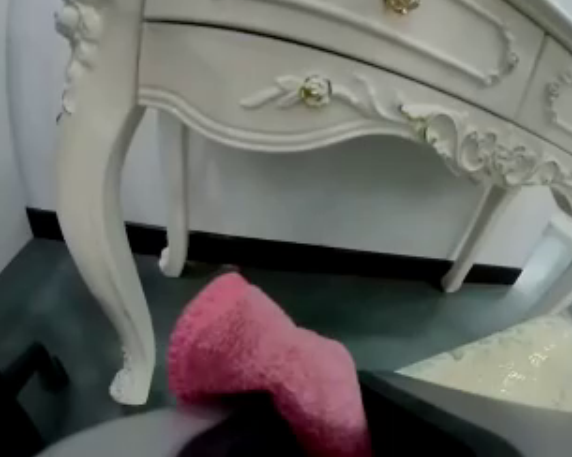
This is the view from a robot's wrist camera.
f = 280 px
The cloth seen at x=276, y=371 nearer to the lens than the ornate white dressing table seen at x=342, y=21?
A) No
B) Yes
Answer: B)
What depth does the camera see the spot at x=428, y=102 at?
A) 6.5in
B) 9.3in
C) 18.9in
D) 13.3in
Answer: B)
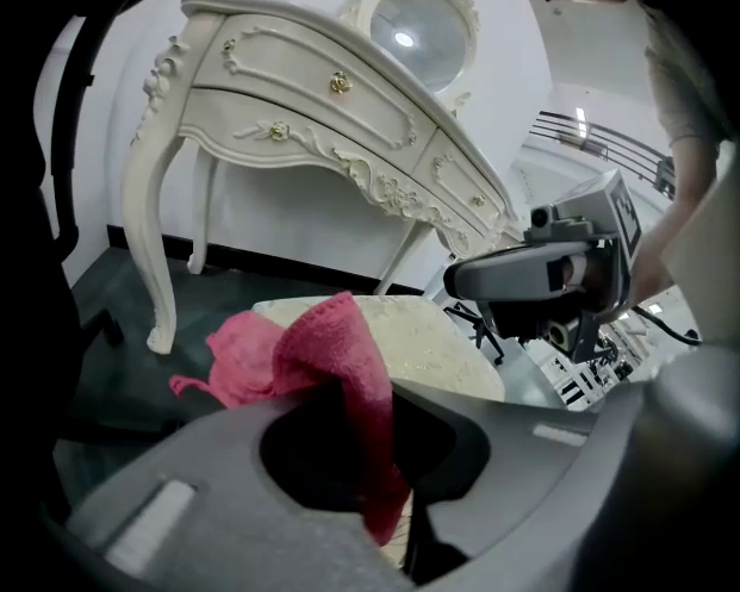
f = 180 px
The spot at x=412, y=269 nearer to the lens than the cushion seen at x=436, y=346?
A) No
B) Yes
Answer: A)
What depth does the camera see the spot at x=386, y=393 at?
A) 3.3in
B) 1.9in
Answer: A)
